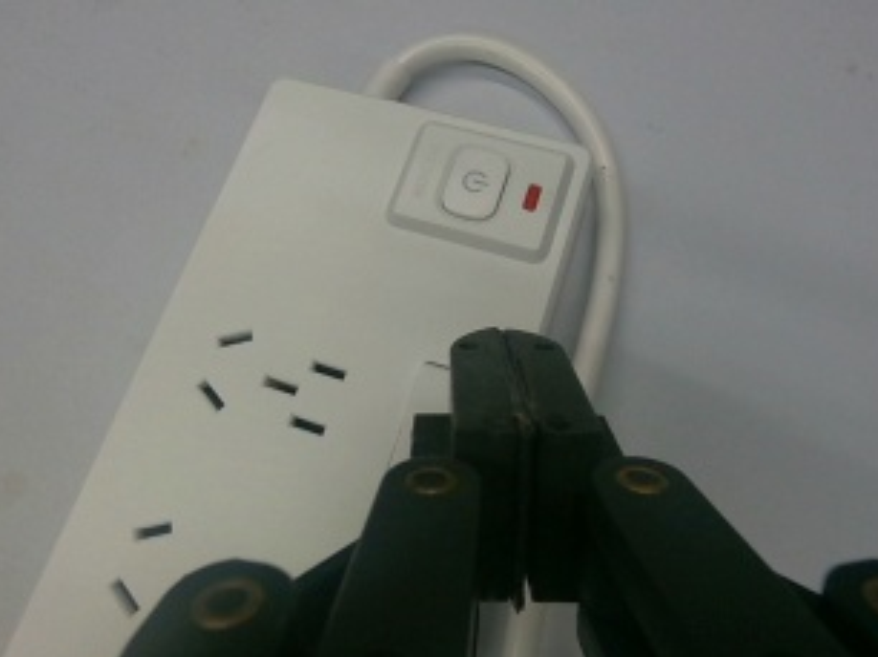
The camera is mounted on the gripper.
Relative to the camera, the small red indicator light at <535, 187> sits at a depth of 143mm.
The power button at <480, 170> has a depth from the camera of 145mm.
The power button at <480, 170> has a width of 13mm.
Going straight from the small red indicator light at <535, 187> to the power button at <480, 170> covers 13mm.
